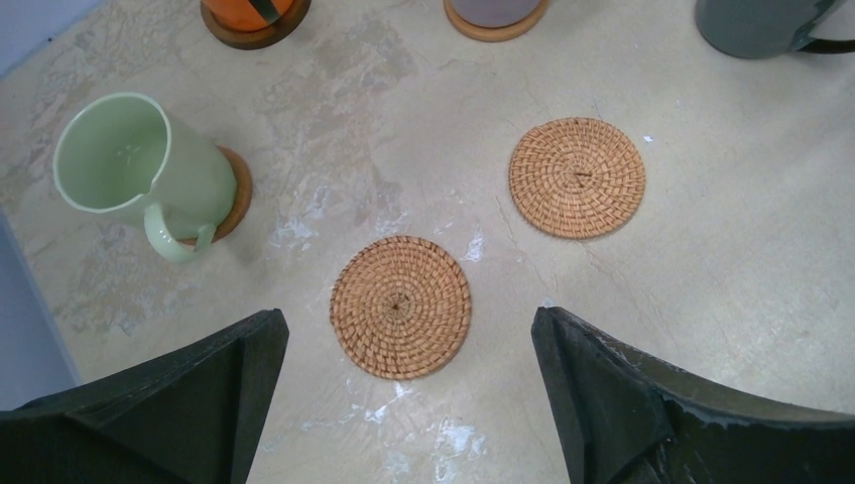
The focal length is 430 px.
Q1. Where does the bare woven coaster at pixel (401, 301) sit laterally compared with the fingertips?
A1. My estimate is 16 millimeters left.

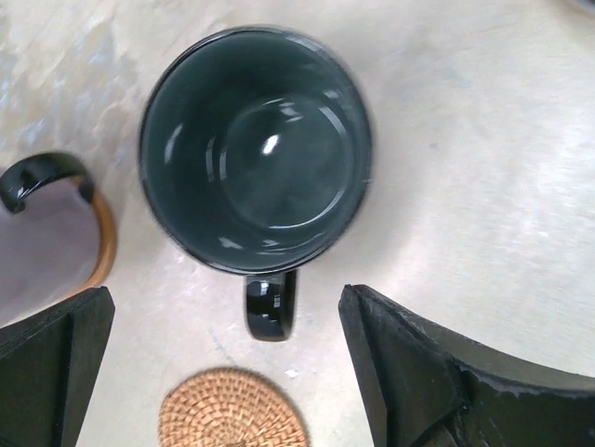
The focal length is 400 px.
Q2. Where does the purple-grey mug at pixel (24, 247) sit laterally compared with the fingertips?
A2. My estimate is 98 millimeters left.

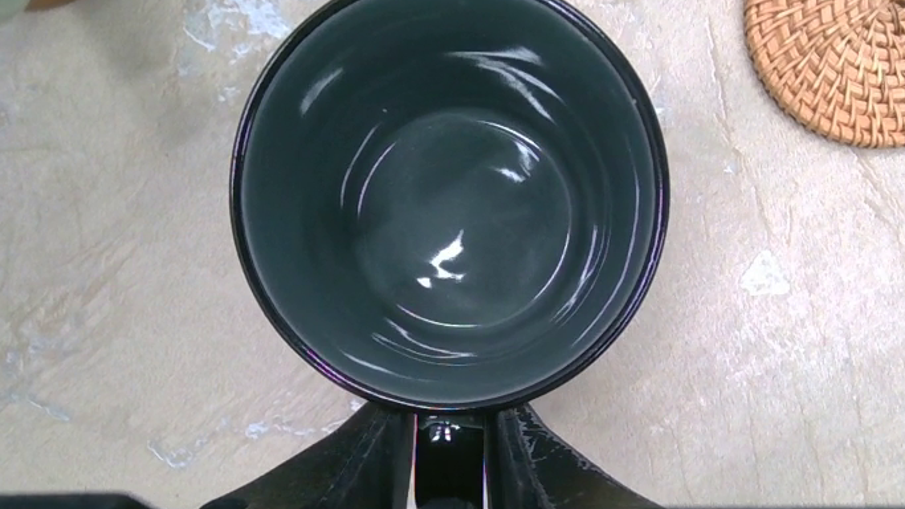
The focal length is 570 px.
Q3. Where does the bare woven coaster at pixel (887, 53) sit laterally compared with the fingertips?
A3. My estimate is 150 millimeters right.

